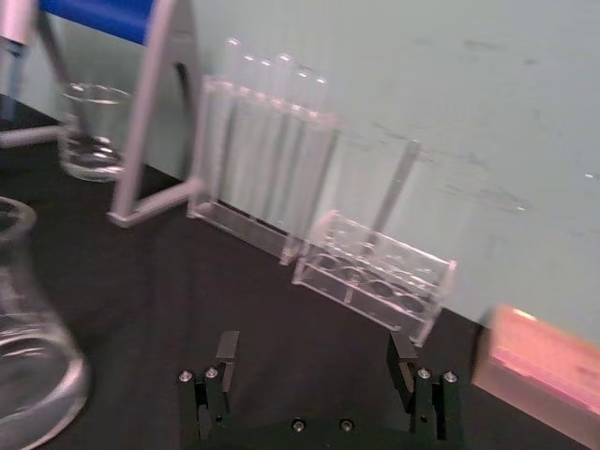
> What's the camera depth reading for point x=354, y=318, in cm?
40.4
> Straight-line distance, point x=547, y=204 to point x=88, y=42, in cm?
68.1
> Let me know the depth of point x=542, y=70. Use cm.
33.4
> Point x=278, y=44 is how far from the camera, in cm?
44.2
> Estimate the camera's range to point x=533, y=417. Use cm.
34.2
